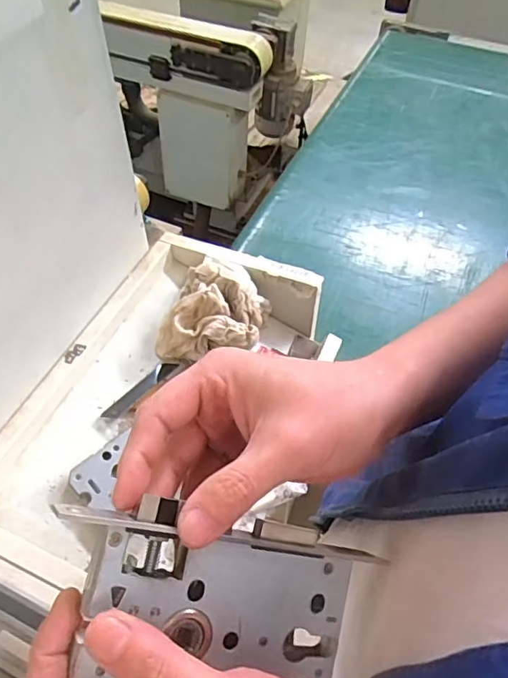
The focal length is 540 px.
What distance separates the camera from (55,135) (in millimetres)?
427

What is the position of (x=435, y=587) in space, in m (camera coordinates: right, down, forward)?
(0.084, 0.116, 0.251)

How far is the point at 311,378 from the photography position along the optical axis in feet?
0.834

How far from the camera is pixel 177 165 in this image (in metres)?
1.900

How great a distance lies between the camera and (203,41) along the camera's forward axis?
155.5 cm

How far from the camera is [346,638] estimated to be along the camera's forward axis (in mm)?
308

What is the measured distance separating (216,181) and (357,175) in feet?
2.743

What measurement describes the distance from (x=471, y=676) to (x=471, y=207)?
1.089 metres

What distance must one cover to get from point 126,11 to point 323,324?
1.231m

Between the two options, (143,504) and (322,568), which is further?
(322,568)

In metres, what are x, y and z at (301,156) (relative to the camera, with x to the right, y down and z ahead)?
(0.104, -0.409, 1.235)

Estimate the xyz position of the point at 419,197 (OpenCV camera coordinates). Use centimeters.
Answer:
(34.6, -29.6, 116.4)

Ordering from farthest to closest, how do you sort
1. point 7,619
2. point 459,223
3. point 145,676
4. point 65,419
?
point 459,223 > point 65,419 > point 7,619 > point 145,676

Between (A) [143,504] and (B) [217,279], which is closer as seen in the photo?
(A) [143,504]

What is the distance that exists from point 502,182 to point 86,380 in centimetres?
102.7

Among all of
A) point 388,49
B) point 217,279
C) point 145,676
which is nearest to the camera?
point 145,676

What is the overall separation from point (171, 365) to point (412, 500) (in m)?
0.362

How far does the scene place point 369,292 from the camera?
3.182 ft

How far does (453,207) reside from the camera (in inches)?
44.83

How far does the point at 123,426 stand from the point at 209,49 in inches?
54.23

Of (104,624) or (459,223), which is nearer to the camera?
(104,624)

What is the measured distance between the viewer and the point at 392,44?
160.0 centimetres

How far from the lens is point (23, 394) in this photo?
49.1cm
